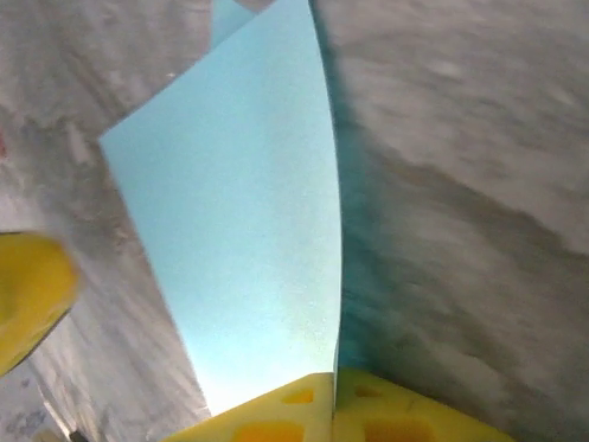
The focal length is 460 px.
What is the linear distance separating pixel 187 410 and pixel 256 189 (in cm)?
13.2

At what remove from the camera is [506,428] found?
0.231ft

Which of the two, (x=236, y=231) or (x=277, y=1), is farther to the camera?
(x=236, y=231)

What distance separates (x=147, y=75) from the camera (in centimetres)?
12.1

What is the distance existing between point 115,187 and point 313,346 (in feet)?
0.331

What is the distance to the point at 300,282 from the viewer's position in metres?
0.098

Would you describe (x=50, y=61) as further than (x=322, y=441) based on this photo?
Yes

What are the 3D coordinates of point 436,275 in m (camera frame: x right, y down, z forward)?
(0.022, 0.009, 0.071)

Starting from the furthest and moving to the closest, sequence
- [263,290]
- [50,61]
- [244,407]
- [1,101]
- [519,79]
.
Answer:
[1,101] > [50,61] > [263,290] > [244,407] > [519,79]

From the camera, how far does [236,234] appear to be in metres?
0.111

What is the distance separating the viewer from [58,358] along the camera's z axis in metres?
0.436

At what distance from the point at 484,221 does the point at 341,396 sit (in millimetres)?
39

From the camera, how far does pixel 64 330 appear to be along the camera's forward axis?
35.4 cm

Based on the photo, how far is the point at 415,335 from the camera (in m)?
0.079

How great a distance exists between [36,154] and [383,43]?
225 mm

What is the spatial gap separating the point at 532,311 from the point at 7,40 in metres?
0.234

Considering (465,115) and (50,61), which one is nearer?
(465,115)

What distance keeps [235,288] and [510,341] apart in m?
0.072

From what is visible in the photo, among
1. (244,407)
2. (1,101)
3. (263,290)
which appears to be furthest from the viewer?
(1,101)

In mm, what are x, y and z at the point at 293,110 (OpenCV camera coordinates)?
(0, -20, 82)

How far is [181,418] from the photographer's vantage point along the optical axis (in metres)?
0.204

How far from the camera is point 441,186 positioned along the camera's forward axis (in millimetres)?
65

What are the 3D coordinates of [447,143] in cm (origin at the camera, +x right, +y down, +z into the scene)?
(2.1, -1.1, 6.2)
